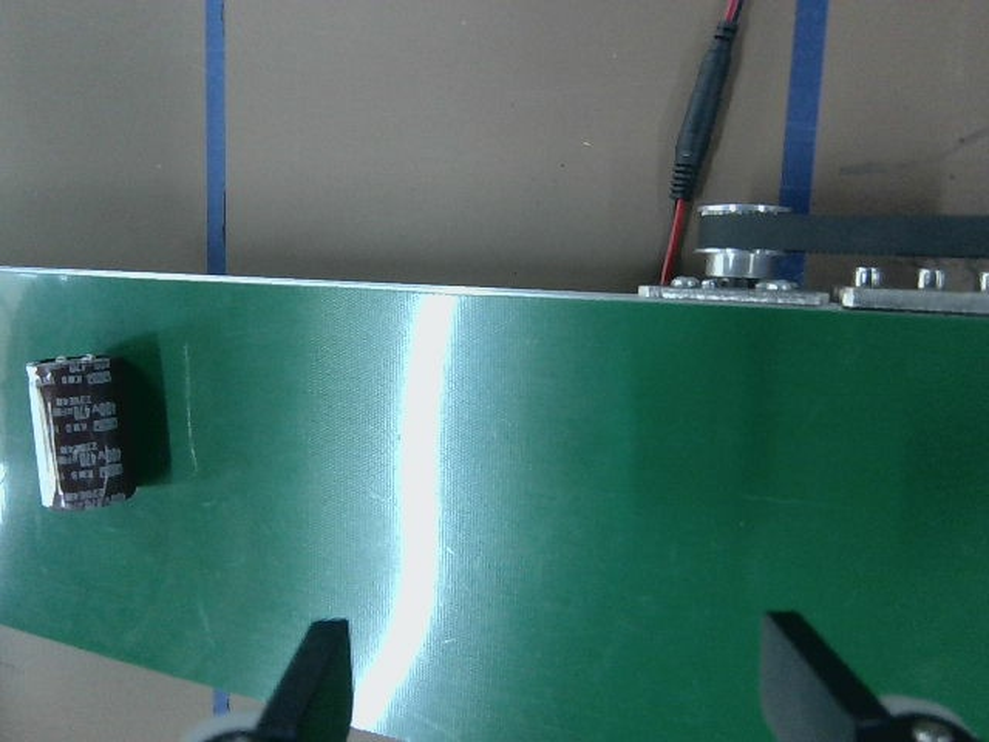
> What's the fingertip-to-target distance if the target is the capacitor? Use cm. Roughly is fine. Return JSON.
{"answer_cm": 18}
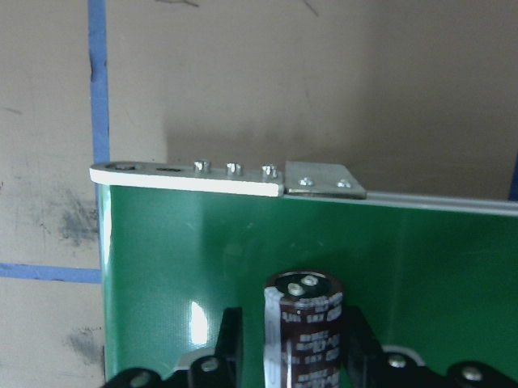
> What's the fingertip-to-target distance if the target is the capacitor? Use cm. Roughly is fine. Return JSON.
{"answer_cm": 3}
